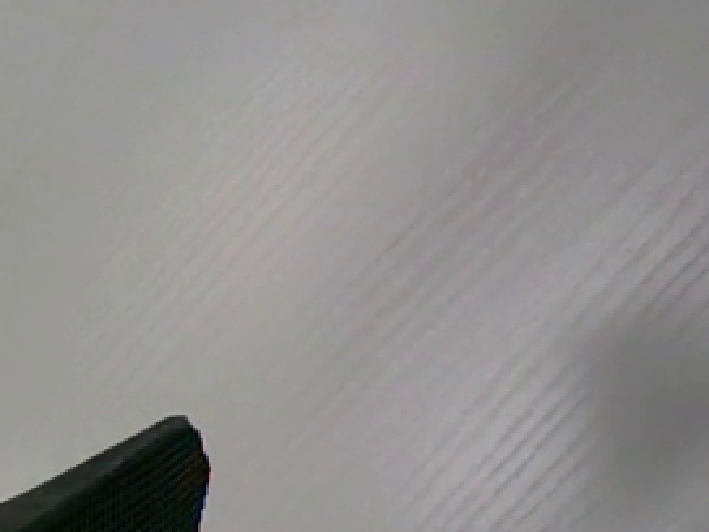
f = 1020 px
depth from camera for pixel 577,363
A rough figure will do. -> Roughly 26 cm
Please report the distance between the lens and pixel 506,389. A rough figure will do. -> Roughly 27 cm
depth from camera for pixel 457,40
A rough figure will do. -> Roughly 28 cm
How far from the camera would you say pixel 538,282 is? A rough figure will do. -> Roughly 27 cm
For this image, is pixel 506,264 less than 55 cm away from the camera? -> Yep
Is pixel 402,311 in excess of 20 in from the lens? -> Nope
